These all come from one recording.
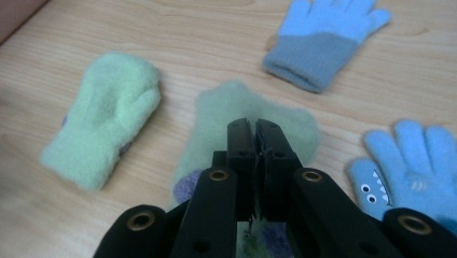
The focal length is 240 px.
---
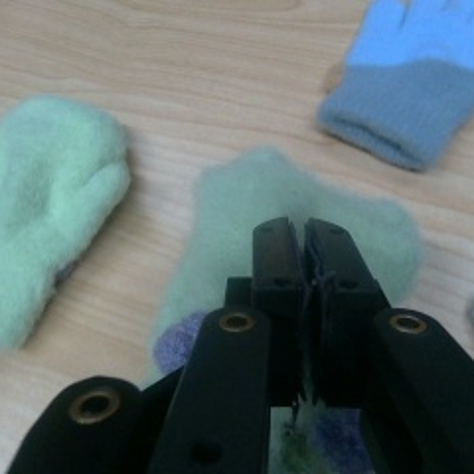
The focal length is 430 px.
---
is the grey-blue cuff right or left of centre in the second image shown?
Right.
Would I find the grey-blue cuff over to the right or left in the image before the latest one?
Right.
